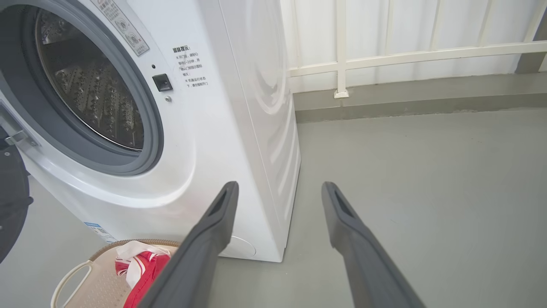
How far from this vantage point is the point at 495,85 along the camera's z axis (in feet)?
2.83

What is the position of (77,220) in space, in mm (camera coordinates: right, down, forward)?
(-756, 259, 789)

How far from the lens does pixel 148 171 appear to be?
406 mm

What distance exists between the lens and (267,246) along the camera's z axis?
0.44 m

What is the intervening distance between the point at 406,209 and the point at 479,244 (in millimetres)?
157

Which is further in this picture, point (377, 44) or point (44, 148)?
point (377, 44)

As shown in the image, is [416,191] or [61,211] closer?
[416,191]

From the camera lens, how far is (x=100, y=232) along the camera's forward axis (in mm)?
600

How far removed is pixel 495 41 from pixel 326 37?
68.3 cm

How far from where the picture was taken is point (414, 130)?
83.1 cm

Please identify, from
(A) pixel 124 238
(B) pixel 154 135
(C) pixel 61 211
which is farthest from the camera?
(C) pixel 61 211

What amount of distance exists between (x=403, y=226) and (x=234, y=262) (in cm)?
43.0

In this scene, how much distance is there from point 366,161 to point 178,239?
631 mm

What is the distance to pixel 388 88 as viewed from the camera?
3.330 feet

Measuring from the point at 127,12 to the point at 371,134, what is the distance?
867mm

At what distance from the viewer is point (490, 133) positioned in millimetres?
724

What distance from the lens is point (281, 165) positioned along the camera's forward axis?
49.5 cm

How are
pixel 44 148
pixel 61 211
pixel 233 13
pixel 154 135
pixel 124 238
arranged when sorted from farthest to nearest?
pixel 61 211, pixel 124 238, pixel 44 148, pixel 154 135, pixel 233 13

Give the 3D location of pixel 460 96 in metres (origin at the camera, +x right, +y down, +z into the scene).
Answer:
(0.787, -0.240, 0.844)

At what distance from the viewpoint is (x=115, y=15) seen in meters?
0.23

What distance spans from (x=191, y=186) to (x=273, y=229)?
177 mm

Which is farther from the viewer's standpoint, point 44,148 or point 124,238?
point 124,238

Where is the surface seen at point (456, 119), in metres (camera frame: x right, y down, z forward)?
(0.764, -0.144, 0.841)
